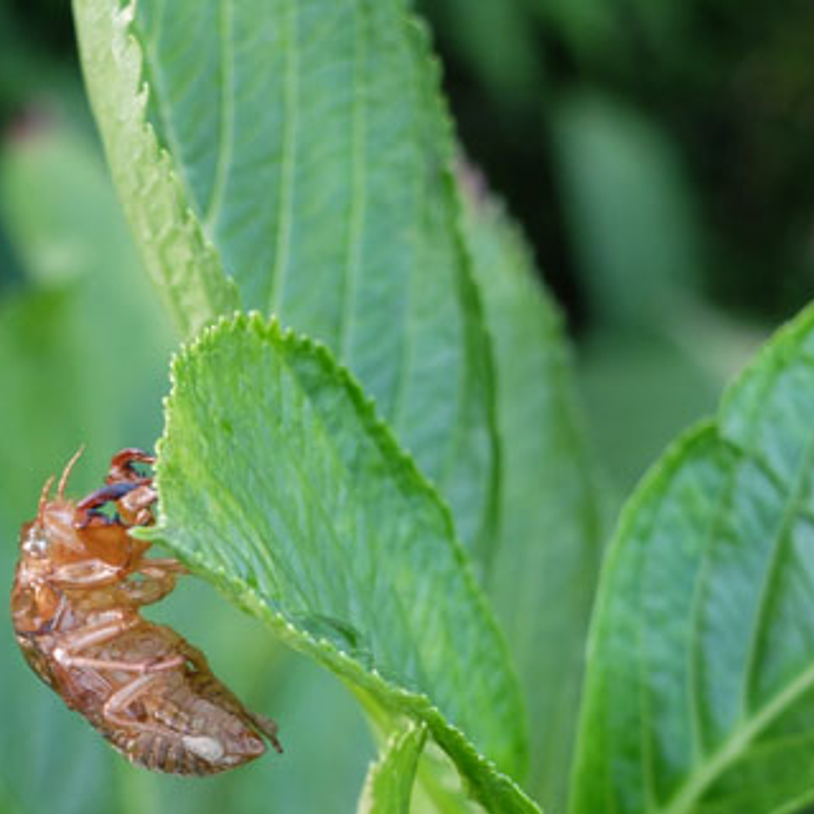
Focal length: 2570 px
In the real world, how long is the empty cicada shell at pixel (115, 634)? about 0.030 metres
Q: distance between the green leaf at pixel (347, 555) and the empty cicada shell at pixel (115, 634)? about 0.053 metres
